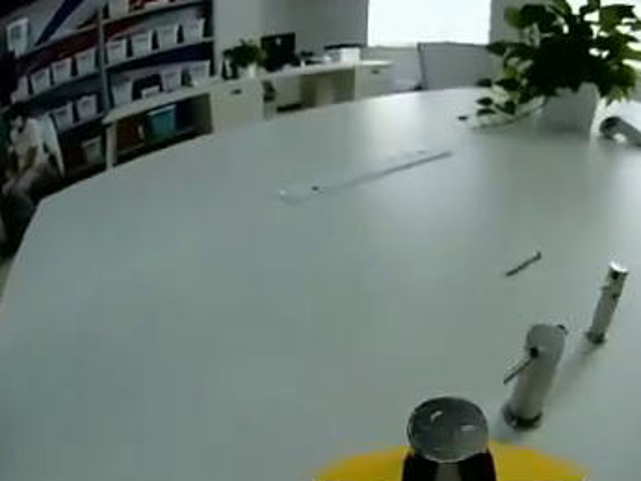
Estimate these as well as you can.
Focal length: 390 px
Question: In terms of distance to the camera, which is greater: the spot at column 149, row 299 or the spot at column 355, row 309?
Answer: spot at column 149, row 299

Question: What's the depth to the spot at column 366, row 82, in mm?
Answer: 3159

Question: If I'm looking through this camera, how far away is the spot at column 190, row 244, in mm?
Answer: 439

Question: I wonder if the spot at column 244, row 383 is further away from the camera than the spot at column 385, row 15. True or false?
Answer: False

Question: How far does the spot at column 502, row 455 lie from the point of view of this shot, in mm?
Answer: 82

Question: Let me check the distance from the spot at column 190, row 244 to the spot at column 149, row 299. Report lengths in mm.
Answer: 103

